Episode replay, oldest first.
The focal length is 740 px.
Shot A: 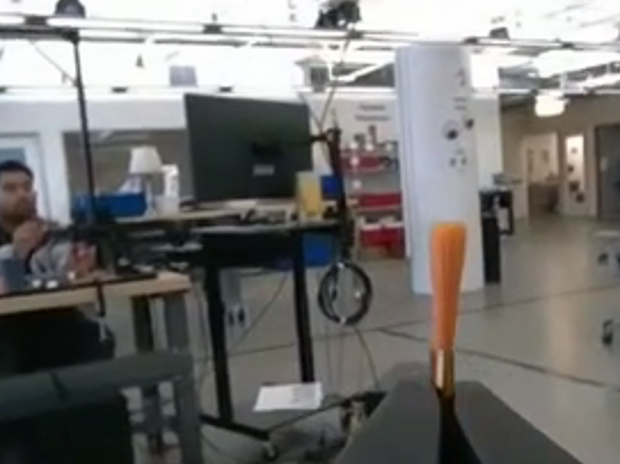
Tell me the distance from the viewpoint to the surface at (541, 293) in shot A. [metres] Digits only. 5.60
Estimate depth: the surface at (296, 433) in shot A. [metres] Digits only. 3.18
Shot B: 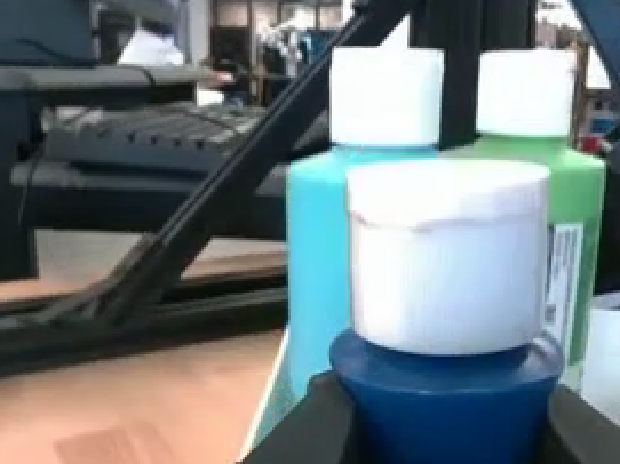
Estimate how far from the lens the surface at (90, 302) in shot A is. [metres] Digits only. 2.58
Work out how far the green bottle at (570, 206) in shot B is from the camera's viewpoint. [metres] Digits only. 0.20
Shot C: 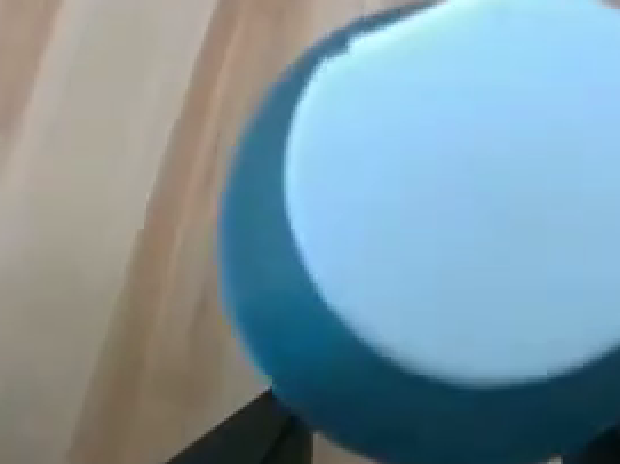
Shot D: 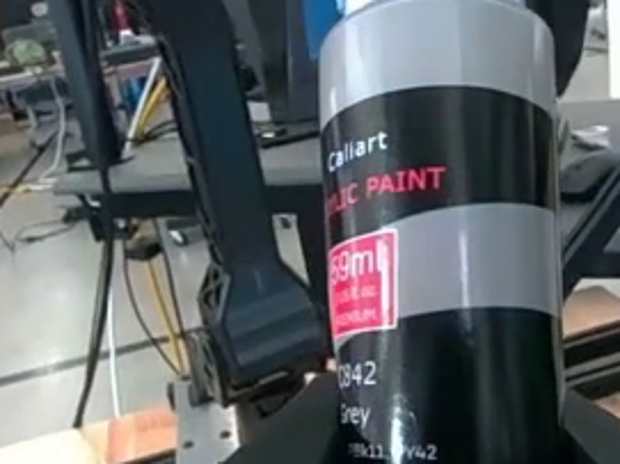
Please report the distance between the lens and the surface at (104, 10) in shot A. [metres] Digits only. 5.36
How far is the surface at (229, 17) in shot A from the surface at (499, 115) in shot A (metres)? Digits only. 2.16
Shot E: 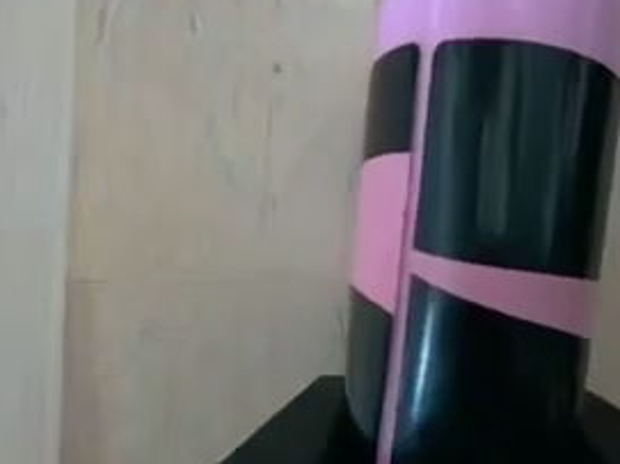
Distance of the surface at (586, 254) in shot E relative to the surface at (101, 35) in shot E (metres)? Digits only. 0.08
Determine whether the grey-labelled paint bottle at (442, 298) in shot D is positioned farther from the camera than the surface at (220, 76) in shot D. no
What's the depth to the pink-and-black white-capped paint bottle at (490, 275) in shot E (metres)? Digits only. 0.08
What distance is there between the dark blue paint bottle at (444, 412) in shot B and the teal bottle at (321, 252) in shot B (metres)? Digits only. 0.10
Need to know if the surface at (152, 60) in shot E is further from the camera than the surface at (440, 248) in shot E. yes
